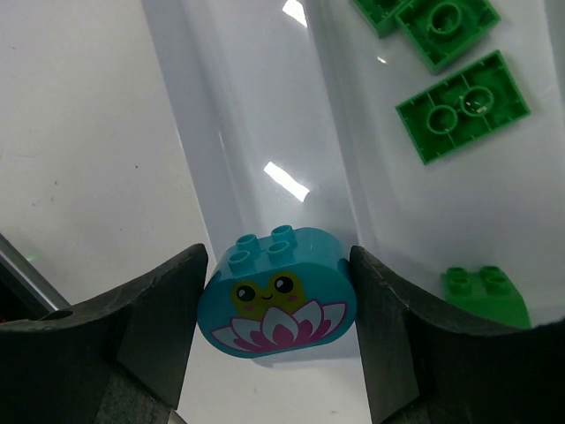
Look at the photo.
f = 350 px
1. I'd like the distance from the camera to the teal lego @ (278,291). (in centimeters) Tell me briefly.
12.4 centimeters, roughly.
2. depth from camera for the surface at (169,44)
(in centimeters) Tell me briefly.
Its depth is about 19.7 centimeters.
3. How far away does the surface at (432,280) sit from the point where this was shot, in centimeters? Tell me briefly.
Roughly 19.5 centimeters.
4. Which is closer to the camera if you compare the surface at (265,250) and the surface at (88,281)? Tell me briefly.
Looks like the surface at (265,250).
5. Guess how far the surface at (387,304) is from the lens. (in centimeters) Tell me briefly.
The camera is 9.1 centimeters from the surface at (387,304).
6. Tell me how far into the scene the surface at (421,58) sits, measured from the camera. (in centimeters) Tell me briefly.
Somewhere near 17.7 centimeters.
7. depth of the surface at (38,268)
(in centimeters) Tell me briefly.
Its depth is about 31.5 centimeters.
